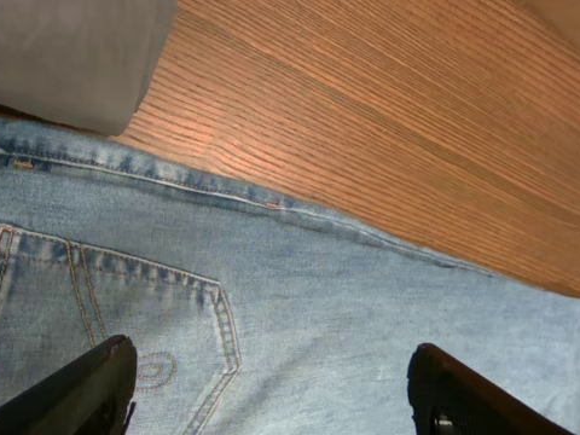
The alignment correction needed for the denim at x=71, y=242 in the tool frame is 0.102 meters to the left and 0.025 meters down.
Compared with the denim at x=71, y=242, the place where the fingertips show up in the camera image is lower.
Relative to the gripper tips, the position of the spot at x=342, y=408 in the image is lower.
